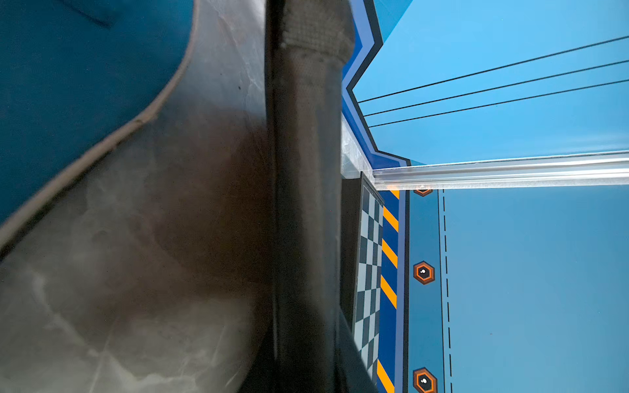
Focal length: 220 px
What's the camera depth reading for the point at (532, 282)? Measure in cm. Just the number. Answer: 42.0
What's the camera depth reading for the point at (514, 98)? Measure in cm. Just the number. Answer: 34.6
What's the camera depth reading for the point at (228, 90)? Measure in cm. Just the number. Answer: 17.3
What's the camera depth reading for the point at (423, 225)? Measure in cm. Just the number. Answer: 53.9
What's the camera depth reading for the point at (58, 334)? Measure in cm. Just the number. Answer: 9.3
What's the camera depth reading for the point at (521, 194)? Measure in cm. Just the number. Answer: 47.0
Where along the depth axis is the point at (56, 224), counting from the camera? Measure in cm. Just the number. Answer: 9.3
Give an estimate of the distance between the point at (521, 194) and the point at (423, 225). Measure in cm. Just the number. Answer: 20.1
